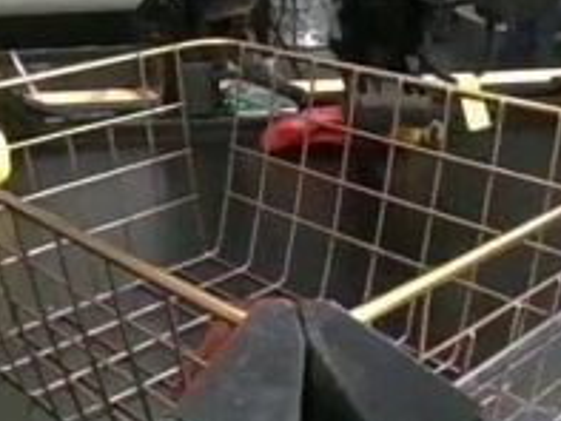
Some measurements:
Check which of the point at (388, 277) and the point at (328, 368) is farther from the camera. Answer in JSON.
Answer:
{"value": "point at (388, 277)"}
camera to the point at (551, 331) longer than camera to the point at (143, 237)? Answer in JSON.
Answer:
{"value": false}
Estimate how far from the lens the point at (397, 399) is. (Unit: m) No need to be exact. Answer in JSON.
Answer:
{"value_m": 0.08}
